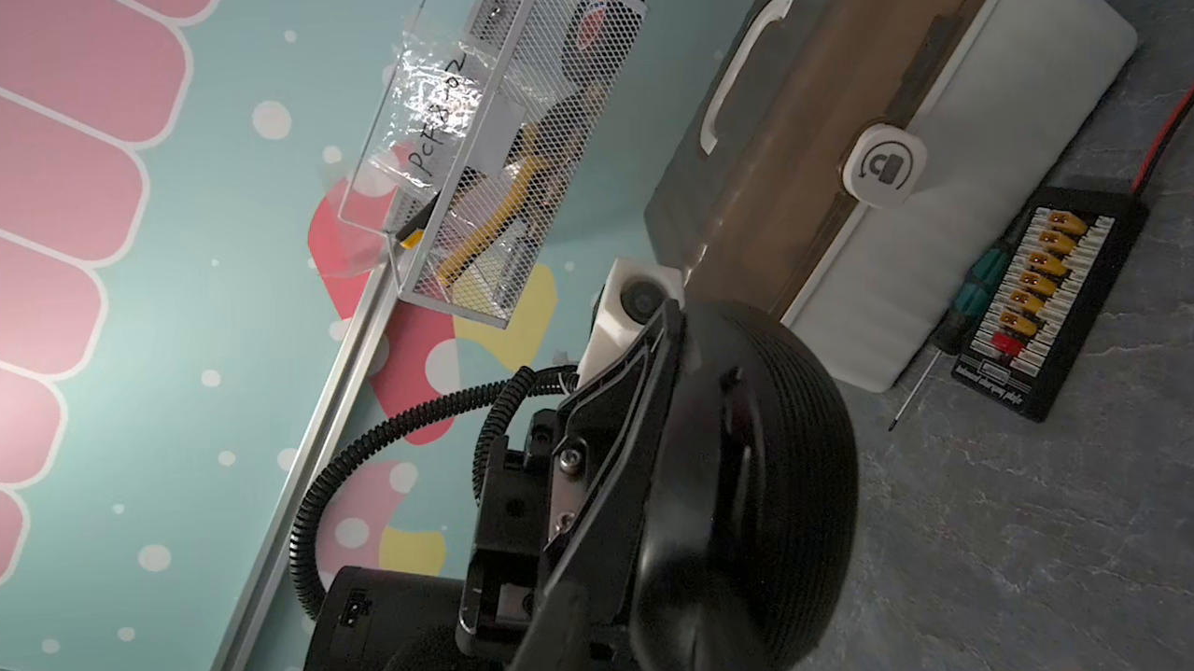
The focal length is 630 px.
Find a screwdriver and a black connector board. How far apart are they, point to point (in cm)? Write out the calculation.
Screwdriver: pixel (972, 300), depth ≈ 46.4 cm
Black connector board: pixel (1072, 230), depth ≈ 41.3 cm
Difference in the image plane ≈ 6.0 cm
Depth difference = 46.4 - 41.3 = 5.1 cm
Distance = √(difference in the image plane² + depth difference²) = √(6.0² + 5.1²) = 7.9 cm
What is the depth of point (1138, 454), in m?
0.344
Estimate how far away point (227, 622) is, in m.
0.630
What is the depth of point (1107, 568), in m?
0.338
